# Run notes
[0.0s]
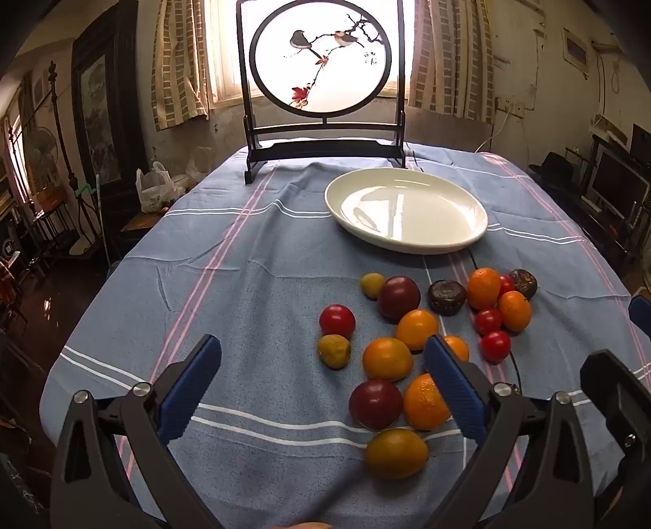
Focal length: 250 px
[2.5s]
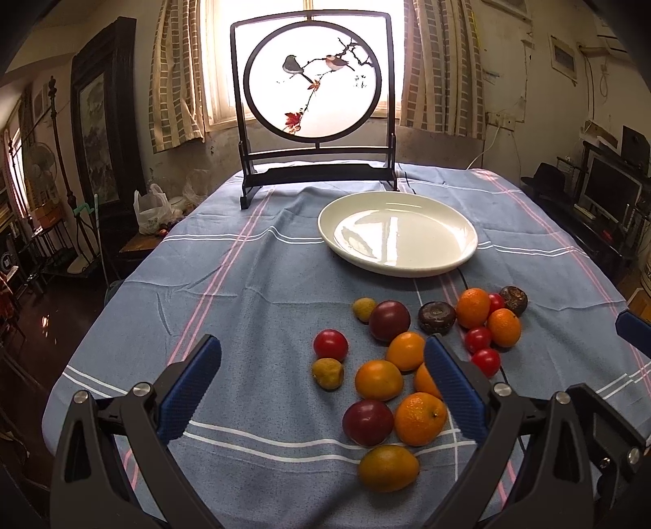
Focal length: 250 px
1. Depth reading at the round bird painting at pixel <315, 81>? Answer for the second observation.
About 42.8 cm
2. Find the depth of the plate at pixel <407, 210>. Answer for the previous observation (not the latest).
About 37.8 cm
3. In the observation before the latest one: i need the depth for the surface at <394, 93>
About 93.6 cm
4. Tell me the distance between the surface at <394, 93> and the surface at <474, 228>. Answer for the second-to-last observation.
About 98.9 cm
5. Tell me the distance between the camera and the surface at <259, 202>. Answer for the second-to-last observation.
About 42.0 cm
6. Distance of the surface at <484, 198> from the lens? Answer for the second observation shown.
About 53.6 cm
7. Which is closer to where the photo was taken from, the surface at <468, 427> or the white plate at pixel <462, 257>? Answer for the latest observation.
The surface at <468, 427>
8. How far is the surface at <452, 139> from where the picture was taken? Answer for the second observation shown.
About 103.6 cm
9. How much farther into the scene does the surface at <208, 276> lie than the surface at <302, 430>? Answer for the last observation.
About 16.7 cm
